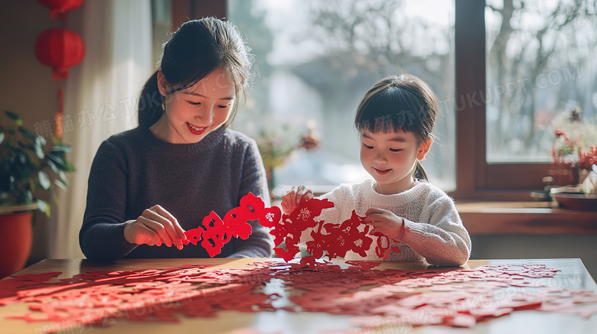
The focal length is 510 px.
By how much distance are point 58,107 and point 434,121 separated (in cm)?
199

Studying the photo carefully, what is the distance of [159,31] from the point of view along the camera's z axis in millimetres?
2586

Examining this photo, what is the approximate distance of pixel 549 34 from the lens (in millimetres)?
2377

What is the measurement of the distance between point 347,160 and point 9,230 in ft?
5.38

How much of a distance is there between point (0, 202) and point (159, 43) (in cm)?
107

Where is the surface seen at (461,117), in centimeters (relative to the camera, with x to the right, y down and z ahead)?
(78, -24, 243)

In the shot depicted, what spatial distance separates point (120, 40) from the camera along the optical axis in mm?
2404

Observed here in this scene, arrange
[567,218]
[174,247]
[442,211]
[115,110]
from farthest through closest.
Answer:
[115,110] > [567,218] > [174,247] > [442,211]

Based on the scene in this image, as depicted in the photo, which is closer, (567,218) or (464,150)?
(567,218)

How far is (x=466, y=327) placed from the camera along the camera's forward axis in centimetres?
75

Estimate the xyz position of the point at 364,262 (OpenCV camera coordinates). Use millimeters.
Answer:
(151, 218, 1153)

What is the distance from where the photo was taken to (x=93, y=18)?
7.84ft

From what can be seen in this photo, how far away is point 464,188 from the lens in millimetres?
2473

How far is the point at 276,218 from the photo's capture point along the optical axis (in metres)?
1.17

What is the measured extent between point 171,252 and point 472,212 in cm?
127

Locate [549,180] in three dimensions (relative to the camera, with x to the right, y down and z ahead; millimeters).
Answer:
(1135, 62, 2281)

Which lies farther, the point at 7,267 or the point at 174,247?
the point at 7,267

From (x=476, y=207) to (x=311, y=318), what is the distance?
162cm

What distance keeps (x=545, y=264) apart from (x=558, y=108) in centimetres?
155

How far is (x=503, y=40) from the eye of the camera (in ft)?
7.92

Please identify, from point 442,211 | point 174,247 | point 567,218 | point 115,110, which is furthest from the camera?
point 115,110

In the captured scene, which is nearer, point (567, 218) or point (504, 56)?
point (567, 218)

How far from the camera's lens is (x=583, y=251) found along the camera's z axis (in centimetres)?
216
